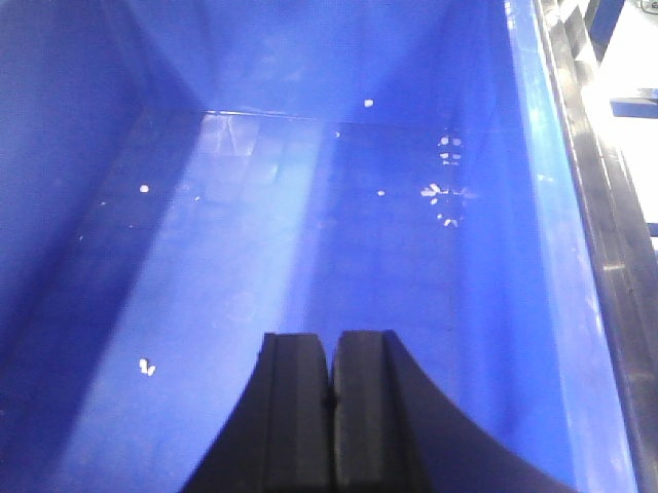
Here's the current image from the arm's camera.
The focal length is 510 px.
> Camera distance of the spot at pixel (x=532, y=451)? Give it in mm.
Around 209 mm.
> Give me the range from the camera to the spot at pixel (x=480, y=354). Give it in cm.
Roughly 32.5 cm from the viewpoint.
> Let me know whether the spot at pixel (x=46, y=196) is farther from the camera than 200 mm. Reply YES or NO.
YES
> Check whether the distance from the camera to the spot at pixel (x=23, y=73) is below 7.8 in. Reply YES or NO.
NO
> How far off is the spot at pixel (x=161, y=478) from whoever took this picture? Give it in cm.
Close to 30.8 cm.
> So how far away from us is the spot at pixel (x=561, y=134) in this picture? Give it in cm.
The depth is 24.3 cm.
